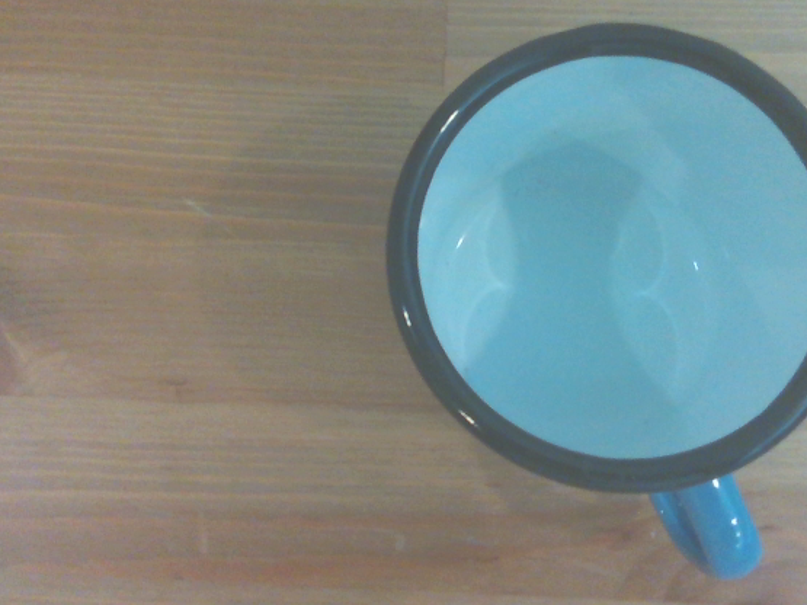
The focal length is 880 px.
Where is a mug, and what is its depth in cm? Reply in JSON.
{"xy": [625, 245], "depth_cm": 24.5}
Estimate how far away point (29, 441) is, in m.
0.243
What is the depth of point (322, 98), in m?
0.257
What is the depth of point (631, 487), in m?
0.173
